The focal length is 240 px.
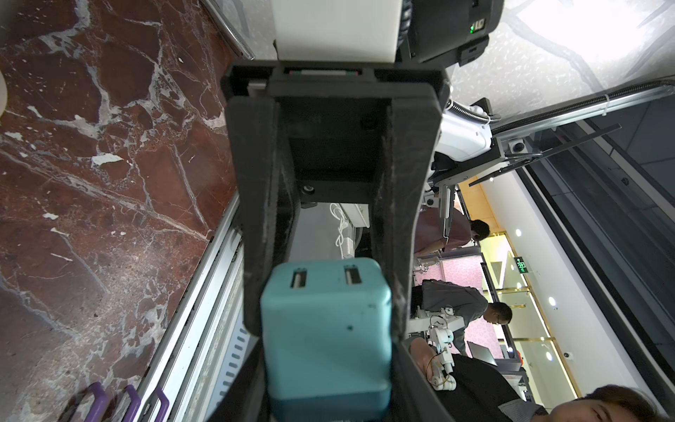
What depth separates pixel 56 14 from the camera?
0.24 m

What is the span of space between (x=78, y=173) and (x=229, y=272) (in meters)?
0.21

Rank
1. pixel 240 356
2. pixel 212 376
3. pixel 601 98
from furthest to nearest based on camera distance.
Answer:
pixel 601 98 → pixel 240 356 → pixel 212 376

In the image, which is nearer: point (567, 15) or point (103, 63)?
point (103, 63)

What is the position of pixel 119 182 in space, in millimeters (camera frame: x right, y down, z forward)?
(-243, -29, 265)

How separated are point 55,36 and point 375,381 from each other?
40.0 cm

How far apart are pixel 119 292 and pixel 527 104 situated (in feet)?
2.88

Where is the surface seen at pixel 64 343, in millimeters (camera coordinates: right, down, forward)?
(-235, 108, 205)

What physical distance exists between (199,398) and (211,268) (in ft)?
0.50

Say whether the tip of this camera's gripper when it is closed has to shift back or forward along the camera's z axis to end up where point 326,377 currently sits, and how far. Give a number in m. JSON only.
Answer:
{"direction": "back", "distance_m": 0.020}

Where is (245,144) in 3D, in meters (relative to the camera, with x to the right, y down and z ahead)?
(-0.032, -0.022, 0.085)

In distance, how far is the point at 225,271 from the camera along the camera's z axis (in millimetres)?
373

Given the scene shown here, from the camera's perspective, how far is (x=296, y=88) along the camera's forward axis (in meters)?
0.09

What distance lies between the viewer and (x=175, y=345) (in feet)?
0.94

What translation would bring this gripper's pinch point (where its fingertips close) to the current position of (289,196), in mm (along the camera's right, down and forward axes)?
(-22, -57, 21)

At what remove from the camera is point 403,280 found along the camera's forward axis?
78 mm

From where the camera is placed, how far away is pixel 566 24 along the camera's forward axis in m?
0.50

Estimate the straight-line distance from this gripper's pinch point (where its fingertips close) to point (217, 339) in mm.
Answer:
318

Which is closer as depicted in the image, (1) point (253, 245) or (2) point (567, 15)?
(1) point (253, 245)

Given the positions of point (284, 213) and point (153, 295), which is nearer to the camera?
point (284, 213)

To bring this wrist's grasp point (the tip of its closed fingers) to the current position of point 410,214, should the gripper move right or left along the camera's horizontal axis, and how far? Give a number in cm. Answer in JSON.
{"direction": "right", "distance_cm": 2.6}

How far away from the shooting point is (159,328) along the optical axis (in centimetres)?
27.3

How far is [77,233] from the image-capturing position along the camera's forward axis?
22.5cm

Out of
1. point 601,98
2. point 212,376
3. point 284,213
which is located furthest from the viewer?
point 601,98

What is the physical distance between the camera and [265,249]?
0.259 feet

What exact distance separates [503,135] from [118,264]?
831 millimetres

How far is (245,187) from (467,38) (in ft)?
0.53
